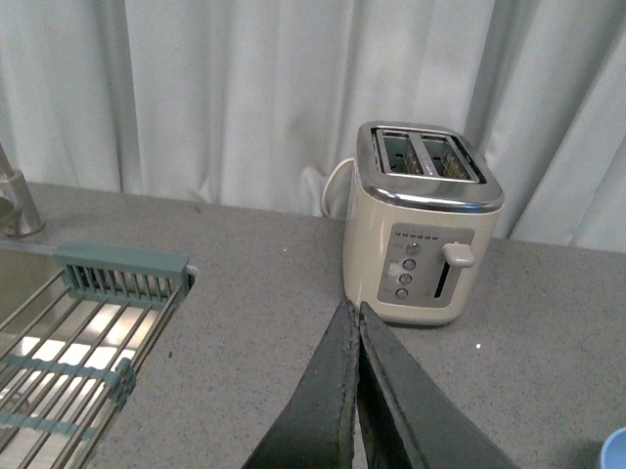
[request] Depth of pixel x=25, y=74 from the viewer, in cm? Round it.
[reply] That's 59 cm.
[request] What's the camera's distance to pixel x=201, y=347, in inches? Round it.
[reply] About 17 in from the camera.
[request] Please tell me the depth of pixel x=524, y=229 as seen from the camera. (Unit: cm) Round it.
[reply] Depth: 65 cm.
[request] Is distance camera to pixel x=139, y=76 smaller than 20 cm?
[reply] no
